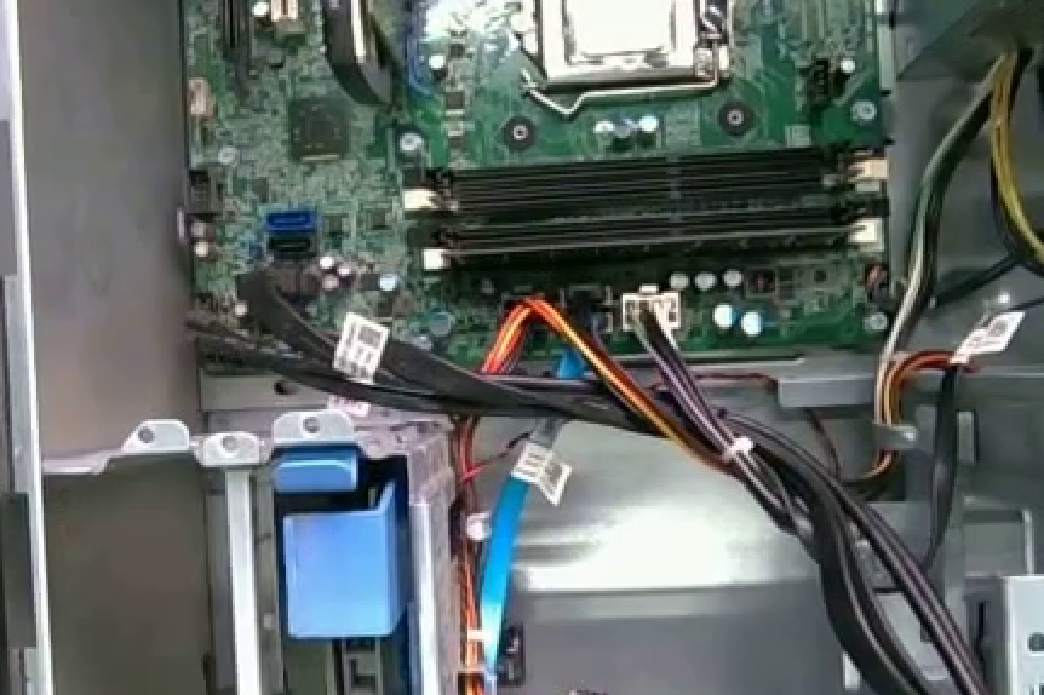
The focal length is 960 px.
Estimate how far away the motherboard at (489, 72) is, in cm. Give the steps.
Real span ≈ 24.4 cm
Endpoints: (187, 78), (879, 66)
Apparent span = √((879 - 187)² + (78 - 66)²) = 692 px
Distance from the camera = focal length · real span / apparent span = 960 · 24.4 / 692 = 33.8 cm
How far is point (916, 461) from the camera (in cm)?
30.3
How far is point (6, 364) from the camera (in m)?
0.20
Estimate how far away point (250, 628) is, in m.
0.20
